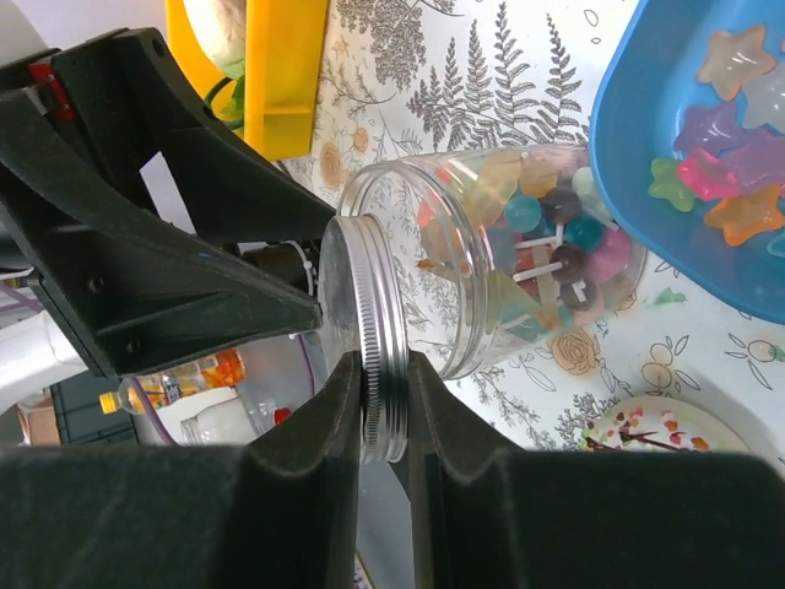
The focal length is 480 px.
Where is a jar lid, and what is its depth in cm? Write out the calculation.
Pixel: (358, 282)
Endpoints: (354, 216), (373, 460)
Span in pixels = √((373 − 354)² + (460 − 216)²) = 245 px
Real span ≈ 7.2 cm
Depth = focal length × real span ÷ span in pixels = 480 × 7.2 ÷ 245 = 14.1 cm
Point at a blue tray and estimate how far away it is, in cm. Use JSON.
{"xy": [647, 88], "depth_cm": 15.8}
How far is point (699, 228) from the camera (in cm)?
16.1
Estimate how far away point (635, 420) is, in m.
0.19
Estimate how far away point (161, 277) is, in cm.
17.3
